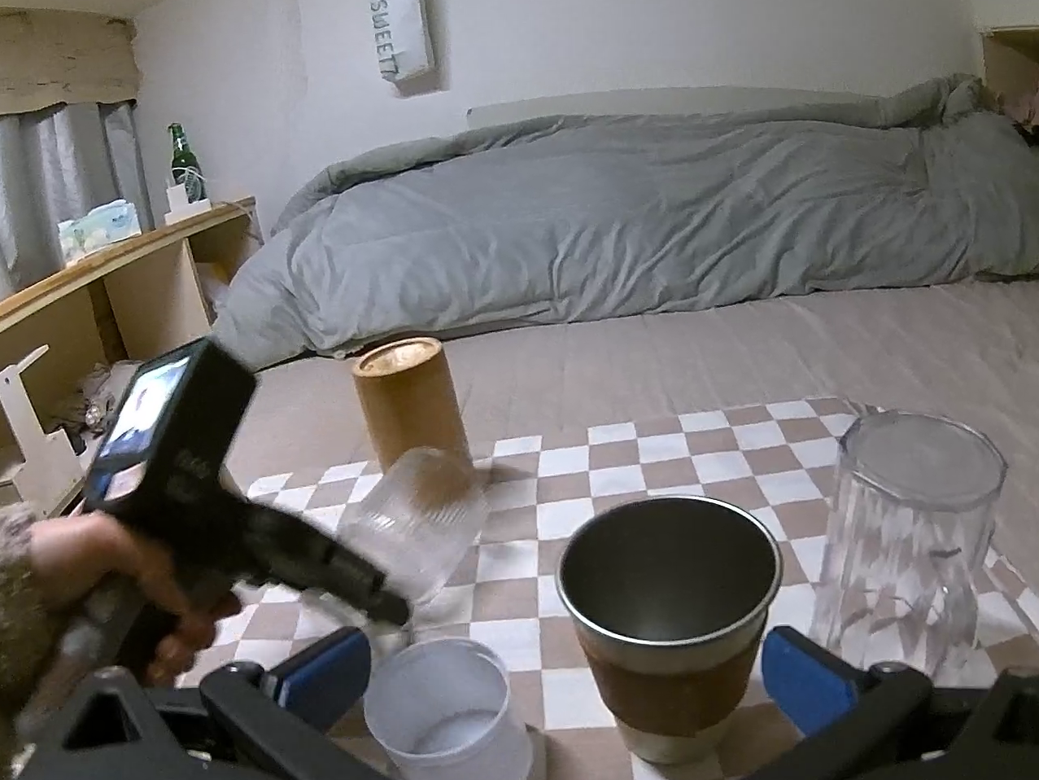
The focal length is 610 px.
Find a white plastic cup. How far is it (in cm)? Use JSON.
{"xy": [438, 712], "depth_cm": 26.7}
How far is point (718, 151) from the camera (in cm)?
109.8
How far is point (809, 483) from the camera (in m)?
0.42
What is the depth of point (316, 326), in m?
1.00
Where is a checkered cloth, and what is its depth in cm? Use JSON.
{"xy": [763, 457], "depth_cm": 45.4}
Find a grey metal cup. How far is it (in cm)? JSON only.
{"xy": [669, 586], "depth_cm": 25.8}
